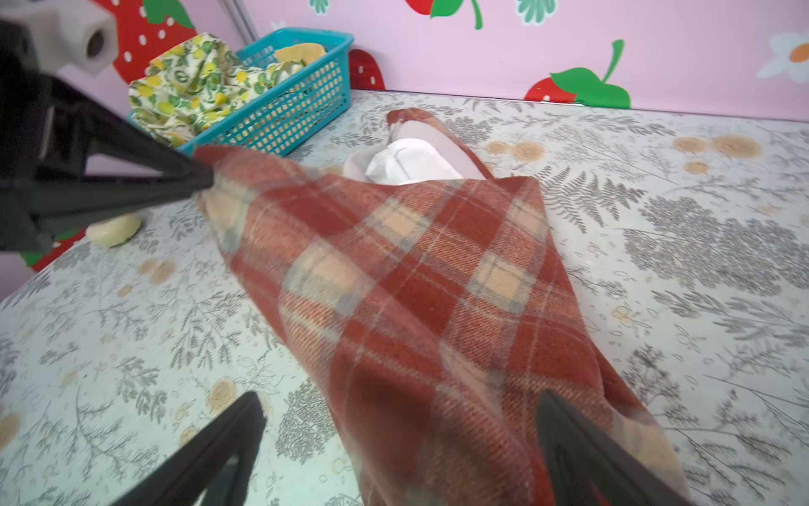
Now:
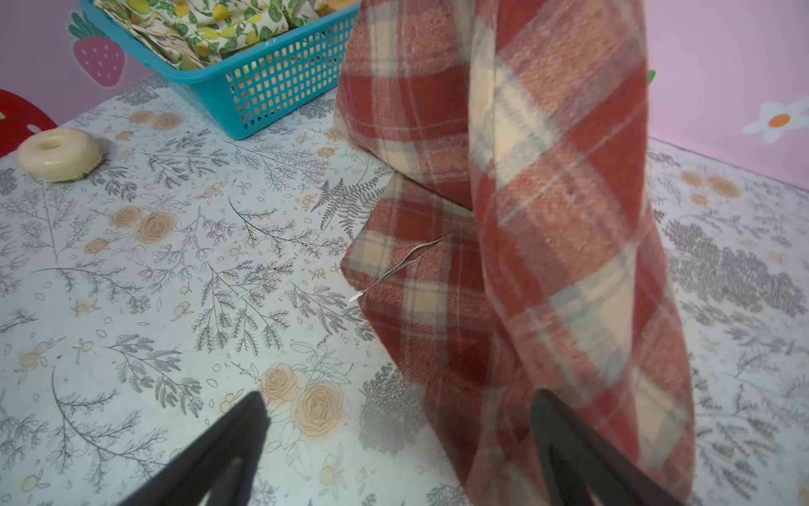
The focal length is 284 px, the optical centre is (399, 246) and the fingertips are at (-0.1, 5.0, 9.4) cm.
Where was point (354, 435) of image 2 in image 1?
[272, 441]
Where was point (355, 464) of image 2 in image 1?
[268, 469]
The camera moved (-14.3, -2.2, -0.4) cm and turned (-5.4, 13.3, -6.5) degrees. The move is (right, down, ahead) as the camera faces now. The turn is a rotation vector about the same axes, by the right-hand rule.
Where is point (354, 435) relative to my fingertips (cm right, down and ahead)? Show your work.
Same point in image 1: (272, 441)
Lens distortion: small
Corrected for the turn = (272, 441) rotated by (5.4, -13.3, 6.5) degrees = (170, 409)
Disparity in x = 170 - 354 = -184 px
Pixels from centre = 170 - 399 = -229 px
Depth = (focal length · move right - pixels from centre · move ahead) / disparity = (284 · (-14.3) - (-229) · (-0.4)) / (-184) = (-4061.2 - 91.6) / (-184) = -4152.8 / (-184) = 22.6 cm
Right of the camera ≈ -3.6 cm
Down from the camera ≈ 14.1 cm
From the fingertips = (right, down, depth) - fingertips = (-3.6, 14.1, 22.6) - (-0.1, 5.0, 9.4) = (-3.5, 9.1, 13.2) cm
Is that point where the fingertips would close? no
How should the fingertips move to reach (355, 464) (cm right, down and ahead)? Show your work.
Same point in image 1: (268, 469)
Lens distortion: small
Corrected for the turn = (268, 469) rotated by (5.4, -13.3, 6.5) degrees = (163, 438)
Disparity in x = 163 - 355 = -192 px
Pixels from centre = 163 - 399 = -236 px
Depth = (focal length · move right - pixels from centre · move ahead) / disparity = (284 · (-14.3) - (-236) · (-0.4)) / (-192) = (-4061.2 - 94.4) / (-192) = -4155.6 / (-192) = 21.6 cm
Right of the camera ≈ -3.3 cm
Down from the camera ≈ 15.6 cm
From the fingertips = (right, down, depth) - fingertips = (-3.3, 15.6, 21.6) - (-0.1, 5.0, 9.4) = (-3.2, 10.6, 12.2) cm
Is that point where the fingertips would close? no
